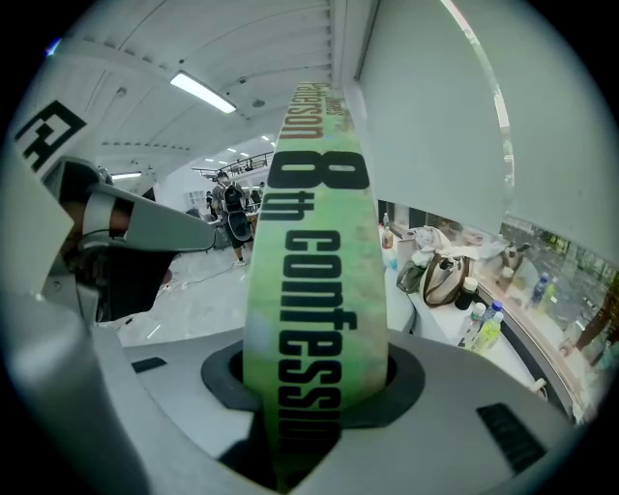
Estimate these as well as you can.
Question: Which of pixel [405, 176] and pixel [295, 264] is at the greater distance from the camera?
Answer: pixel [405, 176]

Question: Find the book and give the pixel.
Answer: [309, 242]

